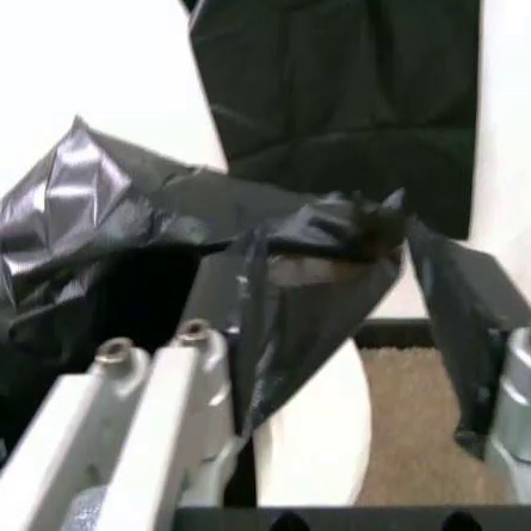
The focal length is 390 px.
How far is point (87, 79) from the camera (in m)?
0.52
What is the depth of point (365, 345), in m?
0.68
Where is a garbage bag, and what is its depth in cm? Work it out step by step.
Pixel: (339, 65)
Edges: (208, 97), (476, 97)
Size in the image = 476 - 208 = 268 px
Real size ≈ 29.6 cm
Depth = focal length × real size / size in the image = 390 × 29.6 / 268 = 43.1 cm
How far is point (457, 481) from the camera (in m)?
0.53
